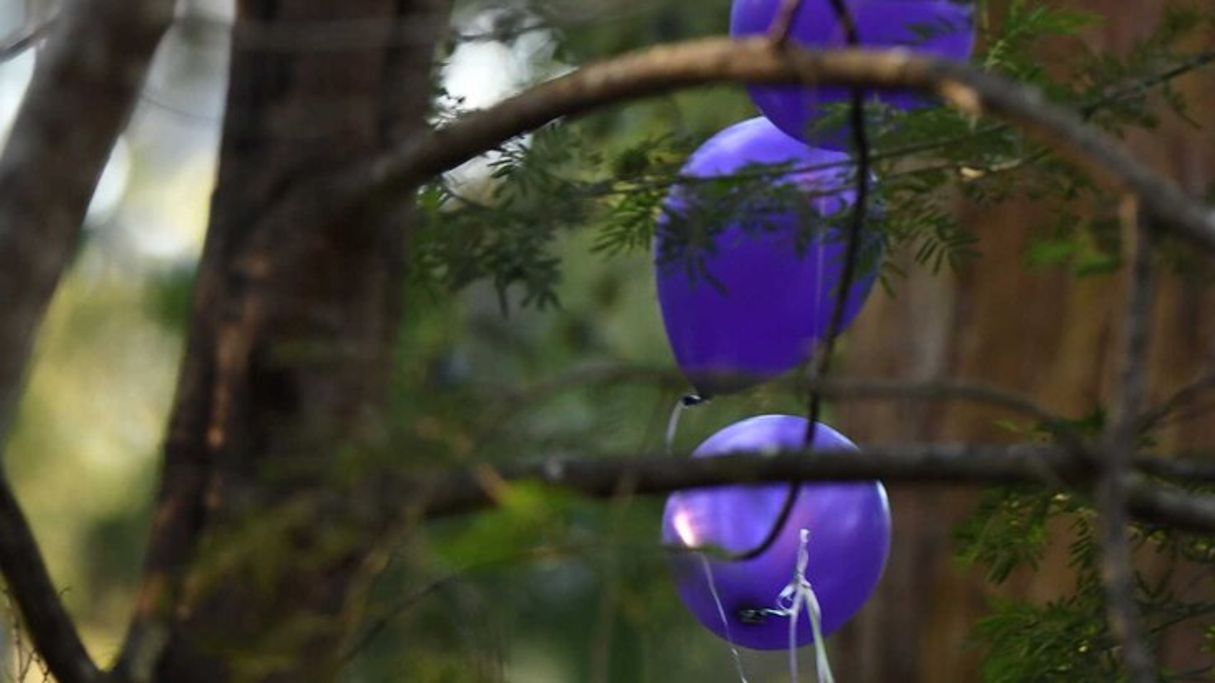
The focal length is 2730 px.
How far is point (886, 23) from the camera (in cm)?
266.6
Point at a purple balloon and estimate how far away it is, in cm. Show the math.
Pixel: (756, 263)
Endpoints: (716, 392), (789, 138)
Apparent size = sqrt((789 - 716)^2 + (392 - 138)^2) = 264 px
True size ≈ 28.0 cm
Distance from the camera = focal length * true size / apparent size = 2730 * 28.0 / 264 = 289.5 cm
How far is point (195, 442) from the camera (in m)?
2.520
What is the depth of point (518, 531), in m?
2.030
